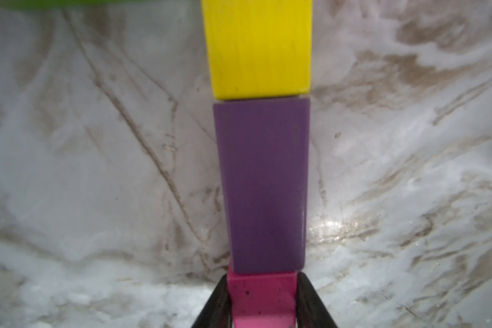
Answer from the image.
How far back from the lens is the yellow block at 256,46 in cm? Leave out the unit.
5.1
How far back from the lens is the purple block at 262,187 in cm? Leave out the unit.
6.3
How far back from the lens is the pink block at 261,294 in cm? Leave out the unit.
7.9
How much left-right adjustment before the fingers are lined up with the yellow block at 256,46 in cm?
0.2 to the left
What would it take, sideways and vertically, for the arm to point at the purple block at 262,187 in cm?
0.1 to the left; 5.6 up
